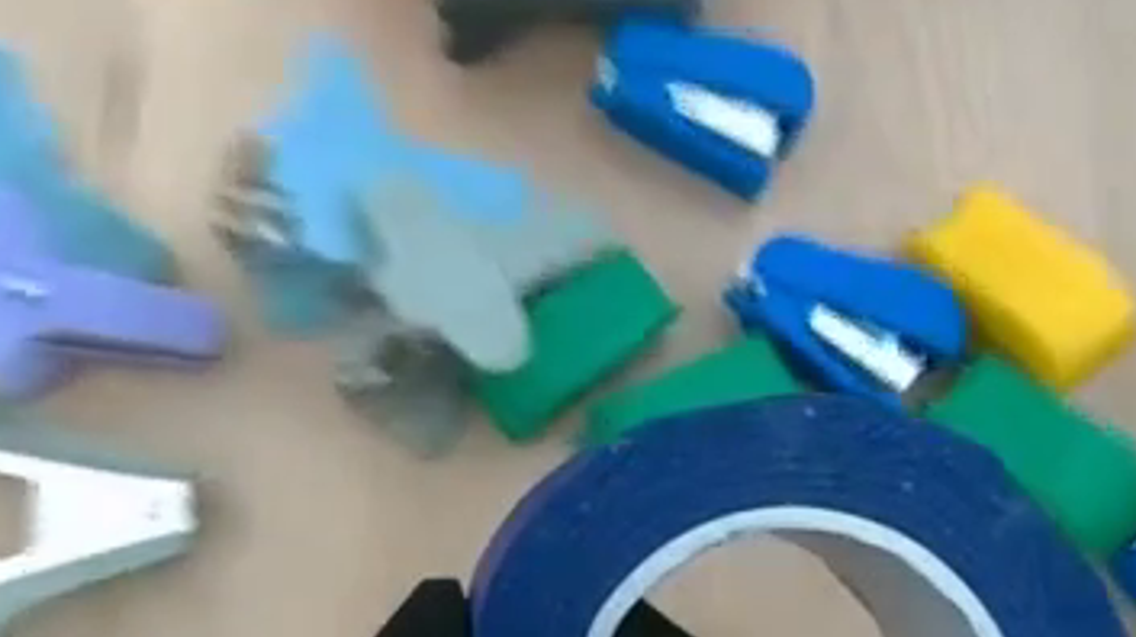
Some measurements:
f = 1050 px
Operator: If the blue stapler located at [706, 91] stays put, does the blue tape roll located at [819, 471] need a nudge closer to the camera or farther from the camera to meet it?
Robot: Farther
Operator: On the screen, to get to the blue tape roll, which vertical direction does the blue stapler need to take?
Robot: Down
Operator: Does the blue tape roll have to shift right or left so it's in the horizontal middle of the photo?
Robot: Left
